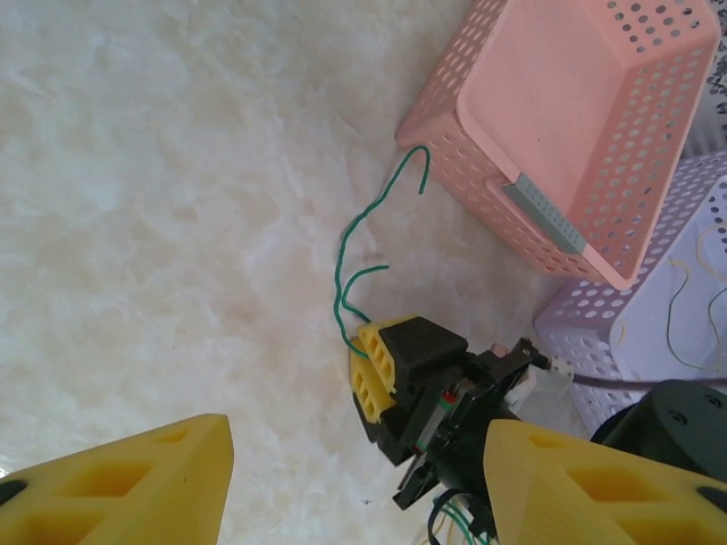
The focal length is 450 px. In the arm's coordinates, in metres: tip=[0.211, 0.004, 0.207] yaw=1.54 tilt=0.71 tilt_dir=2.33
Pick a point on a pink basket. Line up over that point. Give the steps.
Pink basket: pixel (557, 105)
Going straight down, the gripper lands at: (186, 340)
Error right in the image ≈ 0.327 m
Error up in the image ≈ 0.205 m
Image right, in the arm's axes = (cos(yaw), sin(yaw)) = (cos(1.54), sin(1.54)) = (0.031, 1.000)
Image up, in the arm's axes = (-sin(yaw), cos(yaw)) = (-1.000, 0.031)
Move = error right * image right + error up * image up = 0.327 * (0.031, 1.000) + 0.205 * (-1.000, 0.031) = (-0.195, 0.333) m
New position = tip + move = (0.211, 0.004) + (-0.195, 0.333) = (0.016, 0.337) m
Distance to move = sqrt((-0.195)^2 + 0.333^2) = 0.386 m
Already lined up (within 0.02 m)? 0.386 >= 0.02, so no
